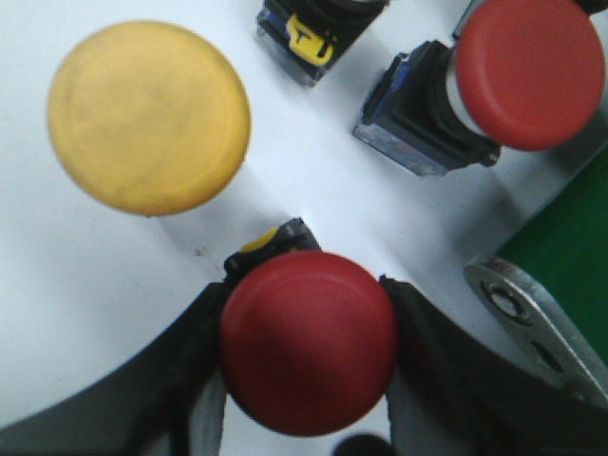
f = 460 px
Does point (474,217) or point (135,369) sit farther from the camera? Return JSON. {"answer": "point (474,217)"}
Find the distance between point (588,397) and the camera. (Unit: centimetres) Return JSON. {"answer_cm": 12.4}
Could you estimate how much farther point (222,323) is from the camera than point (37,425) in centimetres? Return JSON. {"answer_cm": 4.1}
